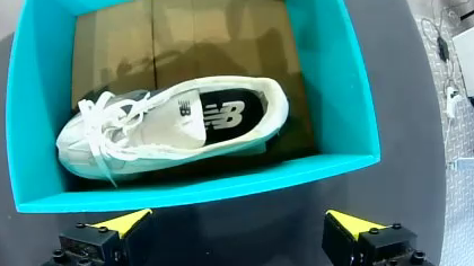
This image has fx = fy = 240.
(1) Tallying items from right to left across the image, does the black insole get tallied before the shoe?
Solution: yes
(2) In the picture, is moving to the shoe from the centre a move away from or towards the right edge?
Solution: away from
